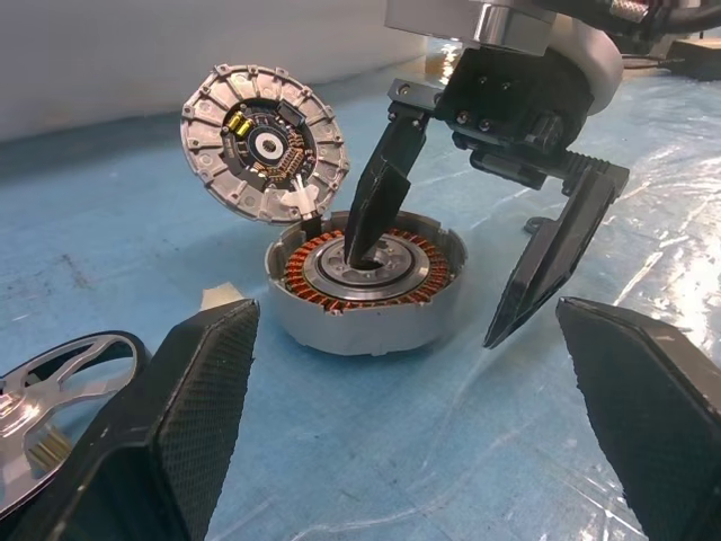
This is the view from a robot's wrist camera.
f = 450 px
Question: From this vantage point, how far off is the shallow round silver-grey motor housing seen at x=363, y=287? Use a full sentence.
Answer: The photo places the shallow round silver-grey motor housing seen at x=363, y=287 at a depth of 19.1 centimetres.

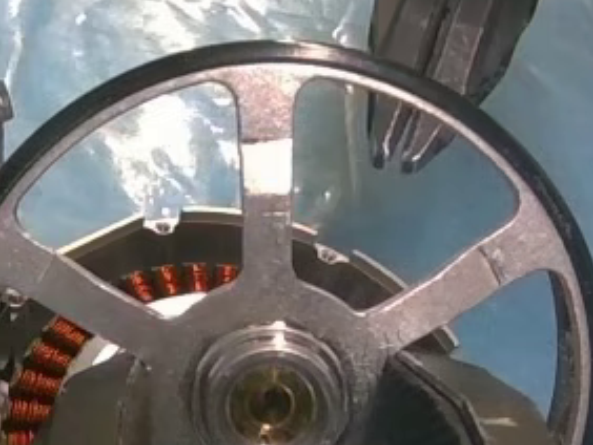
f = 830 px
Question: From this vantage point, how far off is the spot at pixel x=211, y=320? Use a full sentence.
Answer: The photo places the spot at pixel x=211, y=320 at a depth of 9.1 centimetres.

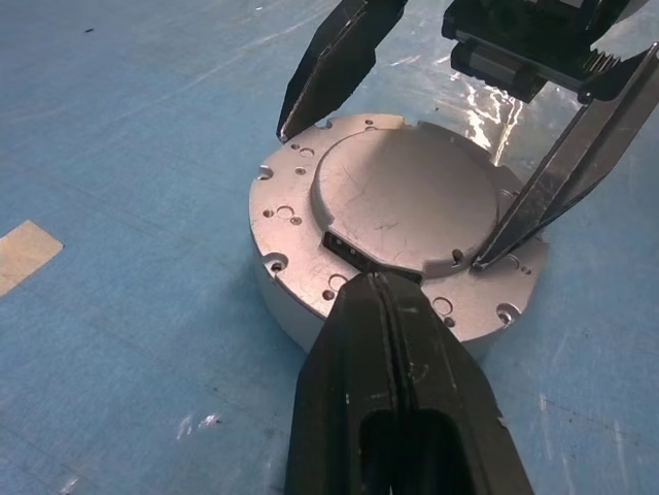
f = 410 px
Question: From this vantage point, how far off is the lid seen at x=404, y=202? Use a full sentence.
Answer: The photo places the lid seen at x=404, y=202 at a depth of 11.7 centimetres.

